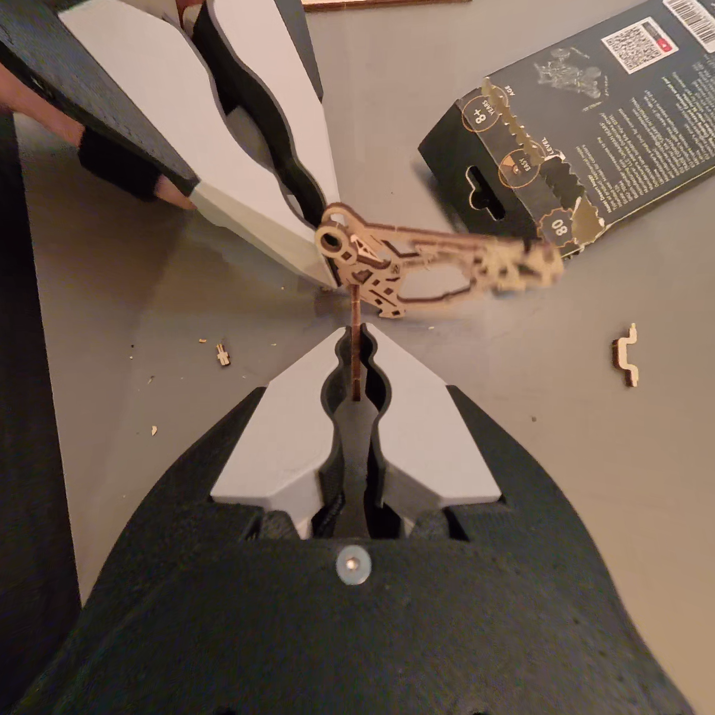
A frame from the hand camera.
Operator: Please determine how far apart point <383, 21> and point <357, 117> are.
a) 3.9 cm
b) 7.1 cm
Robot: b) 7.1 cm
Operator: Report the depth value at point <357, 117>.
a) 32.5 cm
b) 17.6 cm
Robot: b) 17.6 cm
Operator: Give me the depth of point <355, 35>.
a) 18.4 cm
b) 12.3 cm
c) 41.2 cm
d) 27.5 cm
Robot: a) 18.4 cm
Operator: Estimate the distance between the camera and point <94, 101>.
a) 12.9 cm
b) 7.7 cm
c) 4.6 cm
d) 2.7 cm
Robot: b) 7.7 cm
Operator: Depth to point <452, 454>, please.
a) 7.3 cm
b) 4.5 cm
Robot: a) 7.3 cm
Operator: Camera distance of point <120, 63>?
a) 7.9 cm
b) 37.4 cm
c) 17.1 cm
Robot: a) 7.9 cm
Operator: Check whether point <383, 21> lies at a greater depth than point <397, 436>.
a) No
b) Yes
Robot: b) Yes
Operator: What is the distance between point <397, 436> and point <452, 454>, measured point to point?
Robot: 1.4 cm.
